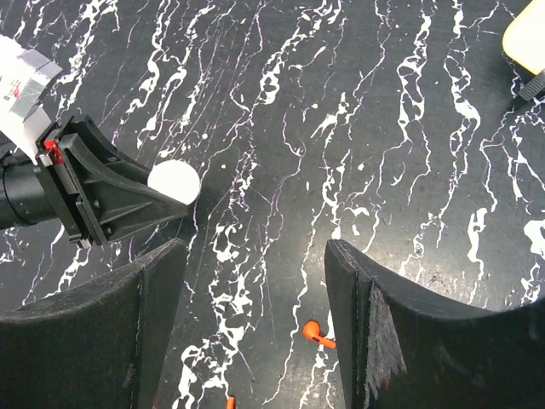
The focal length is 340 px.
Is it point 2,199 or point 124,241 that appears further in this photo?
point 124,241

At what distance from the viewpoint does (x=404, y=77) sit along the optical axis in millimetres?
367

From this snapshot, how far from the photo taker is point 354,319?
102mm

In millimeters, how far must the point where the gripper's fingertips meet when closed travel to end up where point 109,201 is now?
200

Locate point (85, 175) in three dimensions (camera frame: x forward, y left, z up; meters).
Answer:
(0.274, 0.154, 0.027)

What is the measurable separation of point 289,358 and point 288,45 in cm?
35.7

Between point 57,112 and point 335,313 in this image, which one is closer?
point 335,313

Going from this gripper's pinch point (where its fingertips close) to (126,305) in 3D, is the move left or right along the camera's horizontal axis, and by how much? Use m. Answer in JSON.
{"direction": "left", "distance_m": 0.030}

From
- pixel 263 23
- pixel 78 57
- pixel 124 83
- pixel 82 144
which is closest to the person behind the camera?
pixel 82 144

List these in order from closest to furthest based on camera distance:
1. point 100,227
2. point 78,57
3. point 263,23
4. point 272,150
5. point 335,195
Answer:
point 100,227, point 335,195, point 272,150, point 263,23, point 78,57

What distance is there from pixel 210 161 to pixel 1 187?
7.84 inches

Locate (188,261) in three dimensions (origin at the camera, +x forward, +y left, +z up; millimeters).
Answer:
(374, 94, -60)

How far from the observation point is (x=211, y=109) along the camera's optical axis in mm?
415

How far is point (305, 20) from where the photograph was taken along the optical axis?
16.30 inches

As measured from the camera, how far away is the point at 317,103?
0.384m

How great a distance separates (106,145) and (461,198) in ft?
1.120

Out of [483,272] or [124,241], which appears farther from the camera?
[124,241]

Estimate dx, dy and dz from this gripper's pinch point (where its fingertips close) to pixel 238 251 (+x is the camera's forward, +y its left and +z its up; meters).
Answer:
(0.215, 0.030, -0.031)

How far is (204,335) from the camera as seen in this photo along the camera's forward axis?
351mm

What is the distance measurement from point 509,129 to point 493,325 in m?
0.363

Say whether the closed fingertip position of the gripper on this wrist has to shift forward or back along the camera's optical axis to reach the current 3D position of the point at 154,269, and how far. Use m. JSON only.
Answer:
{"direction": "back", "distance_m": 0.042}

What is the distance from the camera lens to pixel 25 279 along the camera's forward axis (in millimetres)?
420

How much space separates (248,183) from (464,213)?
0.732 ft

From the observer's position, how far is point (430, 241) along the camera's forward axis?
32.2 cm

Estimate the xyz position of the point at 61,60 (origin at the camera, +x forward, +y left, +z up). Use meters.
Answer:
(0.497, 0.318, 0.220)

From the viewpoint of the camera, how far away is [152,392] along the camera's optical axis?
0.349 feet

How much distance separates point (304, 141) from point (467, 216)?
0.594 ft
